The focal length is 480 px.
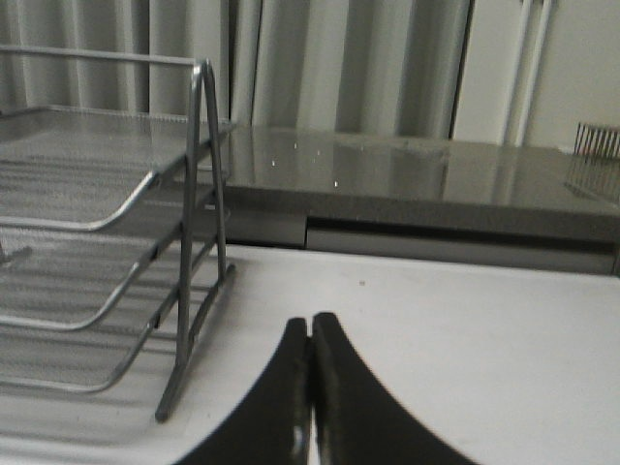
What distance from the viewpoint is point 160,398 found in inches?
15.88

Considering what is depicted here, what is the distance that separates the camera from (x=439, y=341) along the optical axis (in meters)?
0.513

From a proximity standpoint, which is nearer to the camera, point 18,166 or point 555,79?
point 18,166

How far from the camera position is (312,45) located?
1229mm

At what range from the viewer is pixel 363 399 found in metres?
0.076

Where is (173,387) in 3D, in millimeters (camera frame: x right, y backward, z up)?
(-112, -404, -140)

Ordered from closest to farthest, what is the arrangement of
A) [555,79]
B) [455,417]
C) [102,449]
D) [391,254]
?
[102,449], [455,417], [391,254], [555,79]

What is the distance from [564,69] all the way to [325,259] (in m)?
0.837

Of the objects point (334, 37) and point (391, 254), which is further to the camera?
point (334, 37)

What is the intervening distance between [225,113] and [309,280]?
0.775 metres

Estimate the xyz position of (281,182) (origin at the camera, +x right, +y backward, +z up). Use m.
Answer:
(-0.039, -0.721, 0.059)

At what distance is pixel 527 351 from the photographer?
0.508 metres

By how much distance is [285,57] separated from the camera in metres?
1.233

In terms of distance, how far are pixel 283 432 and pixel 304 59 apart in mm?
1265

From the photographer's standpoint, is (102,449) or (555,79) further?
(555,79)

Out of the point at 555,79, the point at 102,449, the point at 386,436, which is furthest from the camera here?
the point at 555,79

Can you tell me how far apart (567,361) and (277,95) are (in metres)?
0.964

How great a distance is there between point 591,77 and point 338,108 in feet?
1.968

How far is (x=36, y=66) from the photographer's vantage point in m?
1.272

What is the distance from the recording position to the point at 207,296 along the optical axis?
0.526 metres

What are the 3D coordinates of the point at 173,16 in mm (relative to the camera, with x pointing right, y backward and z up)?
(-336, -1215, 516)

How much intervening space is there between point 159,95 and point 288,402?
1.303m

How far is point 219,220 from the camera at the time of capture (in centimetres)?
53.6
